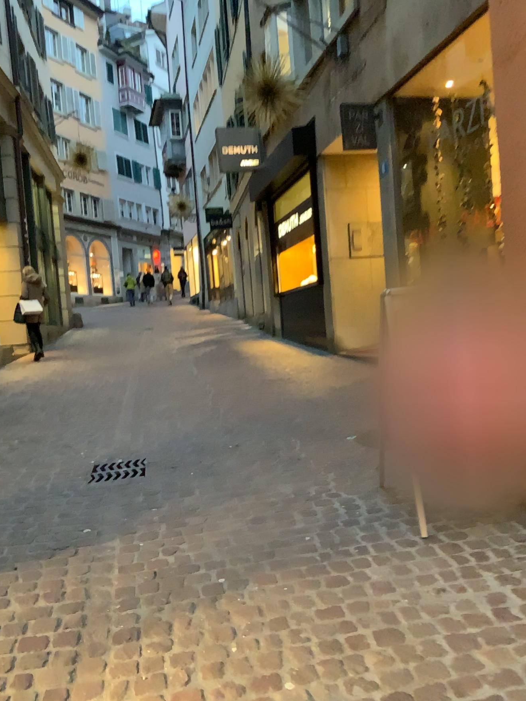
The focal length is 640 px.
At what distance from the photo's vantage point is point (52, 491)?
12.6ft

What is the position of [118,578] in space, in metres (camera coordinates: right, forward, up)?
(-0.61, 2.70, -0.97)

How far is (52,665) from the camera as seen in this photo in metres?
2.13

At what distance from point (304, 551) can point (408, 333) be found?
113 cm

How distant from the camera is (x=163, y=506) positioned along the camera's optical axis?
3499mm

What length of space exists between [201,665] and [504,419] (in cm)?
181

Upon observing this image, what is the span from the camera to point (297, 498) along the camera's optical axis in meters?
3.50

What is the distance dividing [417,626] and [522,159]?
6.93 ft

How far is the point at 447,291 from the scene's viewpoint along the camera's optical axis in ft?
9.98

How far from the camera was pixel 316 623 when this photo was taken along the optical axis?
226 centimetres

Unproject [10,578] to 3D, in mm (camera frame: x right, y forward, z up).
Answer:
(-1086, 2748, -981)

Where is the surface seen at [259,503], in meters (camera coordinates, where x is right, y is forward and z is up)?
(-0.02, 3.45, -0.83)

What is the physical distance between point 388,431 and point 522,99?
2.45m

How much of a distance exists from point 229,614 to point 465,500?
1.46m

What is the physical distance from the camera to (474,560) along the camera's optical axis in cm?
262

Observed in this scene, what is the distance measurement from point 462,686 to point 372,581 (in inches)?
26.0

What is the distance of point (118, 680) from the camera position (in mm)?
2032

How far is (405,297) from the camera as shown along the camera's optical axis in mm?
3049
